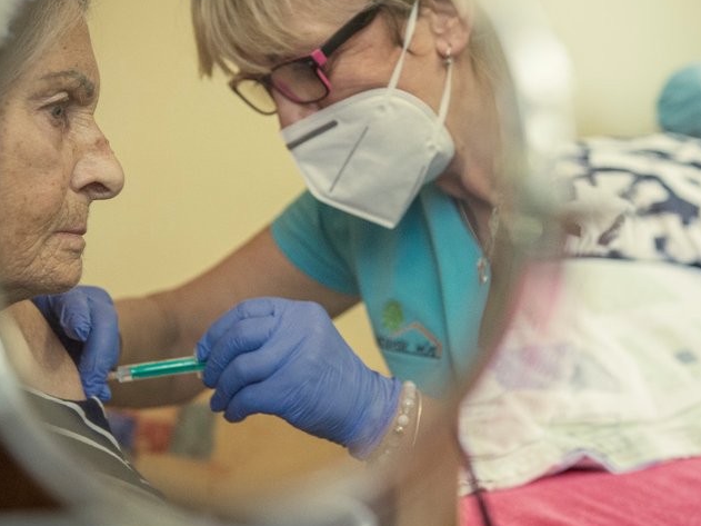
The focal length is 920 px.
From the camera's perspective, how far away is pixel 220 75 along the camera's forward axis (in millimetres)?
442

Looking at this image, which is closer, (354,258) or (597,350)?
(354,258)

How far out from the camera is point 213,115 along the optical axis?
0.44 meters

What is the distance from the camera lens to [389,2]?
0.44 meters

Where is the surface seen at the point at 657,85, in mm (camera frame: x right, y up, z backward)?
(586, 339, -1711)

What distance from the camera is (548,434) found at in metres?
0.96

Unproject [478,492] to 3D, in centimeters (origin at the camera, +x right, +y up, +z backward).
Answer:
(7, -13, -51)

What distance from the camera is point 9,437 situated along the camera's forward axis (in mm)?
440

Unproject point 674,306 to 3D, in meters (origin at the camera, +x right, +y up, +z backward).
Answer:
(0.40, -0.05, -1.11)

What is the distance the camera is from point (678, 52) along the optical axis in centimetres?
172

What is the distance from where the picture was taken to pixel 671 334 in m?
1.08

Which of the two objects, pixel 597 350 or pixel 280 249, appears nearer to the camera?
pixel 280 249

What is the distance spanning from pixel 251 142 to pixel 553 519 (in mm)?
536

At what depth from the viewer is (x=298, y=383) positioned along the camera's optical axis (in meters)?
0.45

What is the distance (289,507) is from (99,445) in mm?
101

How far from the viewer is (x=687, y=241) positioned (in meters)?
1.21

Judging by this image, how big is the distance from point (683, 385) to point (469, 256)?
672 mm

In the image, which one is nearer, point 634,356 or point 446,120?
point 446,120

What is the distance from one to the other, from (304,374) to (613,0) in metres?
1.38

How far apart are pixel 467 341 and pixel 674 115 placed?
1.29 m

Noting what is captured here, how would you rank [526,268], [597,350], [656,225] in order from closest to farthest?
[526,268] → [597,350] → [656,225]

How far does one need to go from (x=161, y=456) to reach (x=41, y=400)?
0.07 metres

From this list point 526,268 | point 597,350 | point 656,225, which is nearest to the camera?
point 526,268
